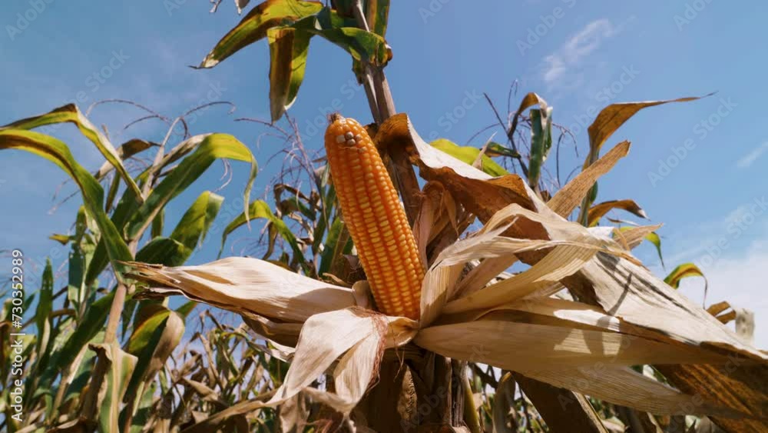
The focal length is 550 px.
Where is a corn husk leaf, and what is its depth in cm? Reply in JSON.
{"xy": [249, 288], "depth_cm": 50.3}
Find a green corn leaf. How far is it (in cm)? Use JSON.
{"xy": [190, 175], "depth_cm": 89.2}
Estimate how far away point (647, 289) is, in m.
0.432
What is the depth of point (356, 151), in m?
0.486
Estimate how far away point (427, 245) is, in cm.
56.4
